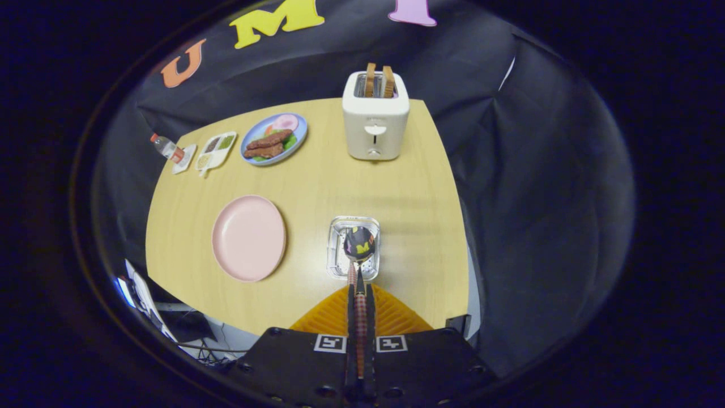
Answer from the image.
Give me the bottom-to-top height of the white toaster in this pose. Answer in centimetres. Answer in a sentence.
Its top is 17.5 cm up.
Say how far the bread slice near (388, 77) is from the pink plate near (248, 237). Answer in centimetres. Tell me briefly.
Roughly 47.9 cm.
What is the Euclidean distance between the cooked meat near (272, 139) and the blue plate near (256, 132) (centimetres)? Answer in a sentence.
It comes to 11.8 cm.
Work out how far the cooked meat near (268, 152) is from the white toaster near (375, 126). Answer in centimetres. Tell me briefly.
approx 27.5 cm
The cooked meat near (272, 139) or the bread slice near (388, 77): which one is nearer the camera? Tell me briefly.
Should be the bread slice.
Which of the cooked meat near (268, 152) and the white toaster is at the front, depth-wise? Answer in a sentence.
Pretty sure it's the white toaster.
